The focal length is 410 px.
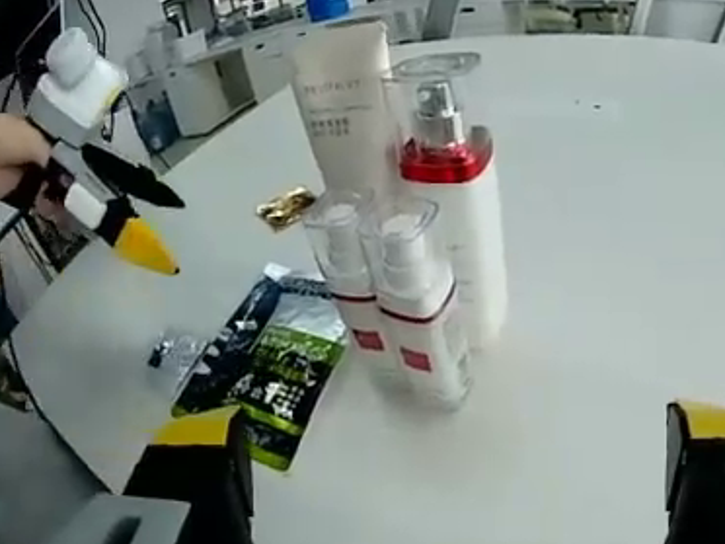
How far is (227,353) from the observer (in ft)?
0.96

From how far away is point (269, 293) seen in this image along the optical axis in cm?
33.3

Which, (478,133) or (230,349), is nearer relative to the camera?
(478,133)

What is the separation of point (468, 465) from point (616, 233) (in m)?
0.21

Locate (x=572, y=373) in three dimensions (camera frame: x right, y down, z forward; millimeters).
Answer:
(113, 60, 203)

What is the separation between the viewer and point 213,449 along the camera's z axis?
0.294 feet

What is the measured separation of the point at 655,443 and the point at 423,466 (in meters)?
0.12

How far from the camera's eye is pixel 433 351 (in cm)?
17.6

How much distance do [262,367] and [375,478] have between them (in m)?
0.11

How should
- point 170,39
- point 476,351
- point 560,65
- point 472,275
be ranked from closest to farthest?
1. point 472,275
2. point 476,351
3. point 560,65
4. point 170,39

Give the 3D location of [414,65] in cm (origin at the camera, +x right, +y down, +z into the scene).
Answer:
(1.9, -8.8, 15.9)

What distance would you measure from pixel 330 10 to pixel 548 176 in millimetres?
2660

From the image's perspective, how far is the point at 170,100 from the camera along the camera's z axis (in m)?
3.38

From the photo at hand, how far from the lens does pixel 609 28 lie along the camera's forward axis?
269.5cm

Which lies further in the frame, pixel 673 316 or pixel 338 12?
pixel 338 12

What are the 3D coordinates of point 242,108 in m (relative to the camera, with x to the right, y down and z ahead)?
(-1.205, -1.495, 3.590)

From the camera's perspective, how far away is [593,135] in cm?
39.3

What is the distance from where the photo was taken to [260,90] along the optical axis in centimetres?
290.1

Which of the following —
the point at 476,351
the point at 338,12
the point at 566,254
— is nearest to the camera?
the point at 476,351

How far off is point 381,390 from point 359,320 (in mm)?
64

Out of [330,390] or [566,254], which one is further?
[566,254]

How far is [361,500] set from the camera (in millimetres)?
189

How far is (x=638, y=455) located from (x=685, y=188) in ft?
0.87
